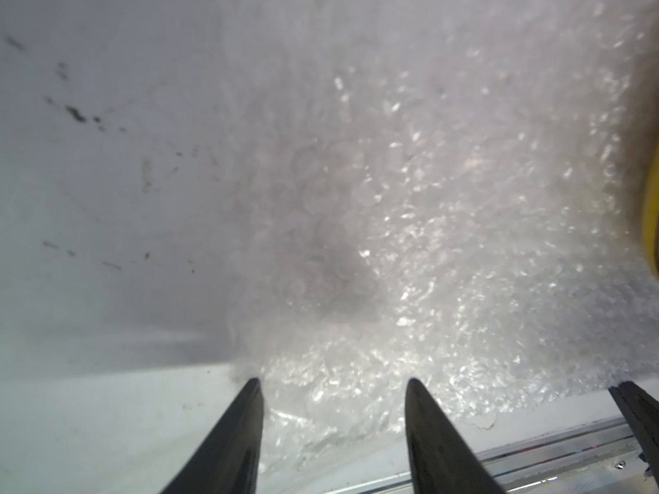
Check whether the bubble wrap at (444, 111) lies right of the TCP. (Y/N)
Y
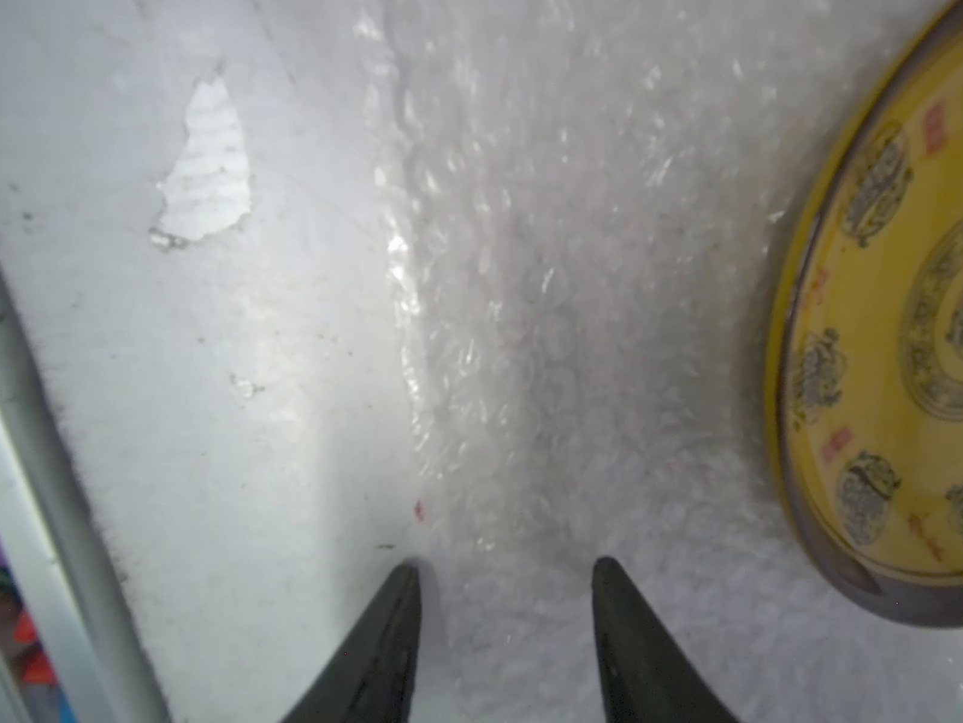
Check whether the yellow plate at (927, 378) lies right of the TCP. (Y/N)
Y
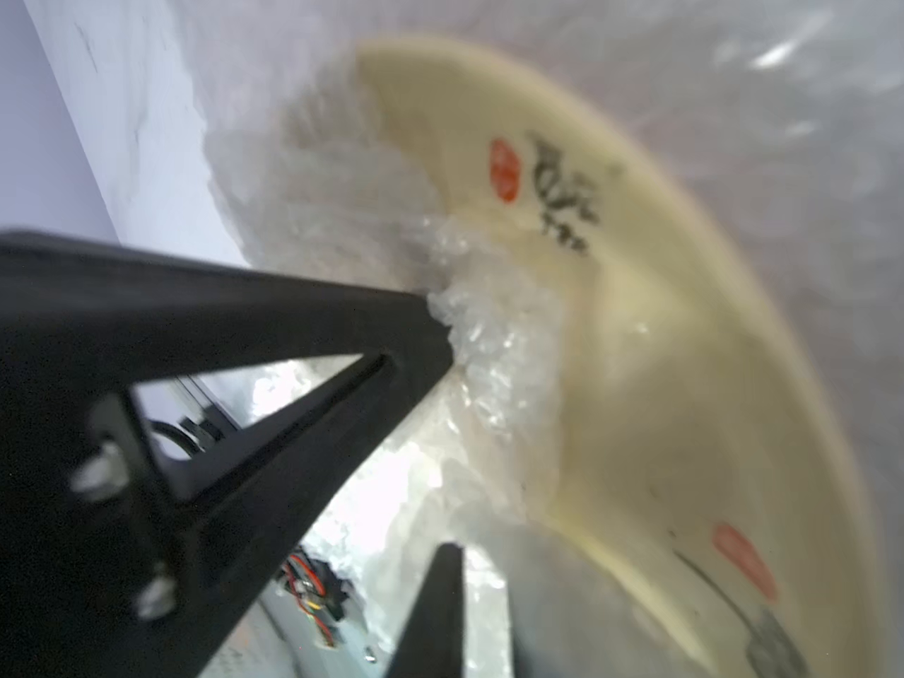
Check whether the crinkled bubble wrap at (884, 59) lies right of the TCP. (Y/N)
Y
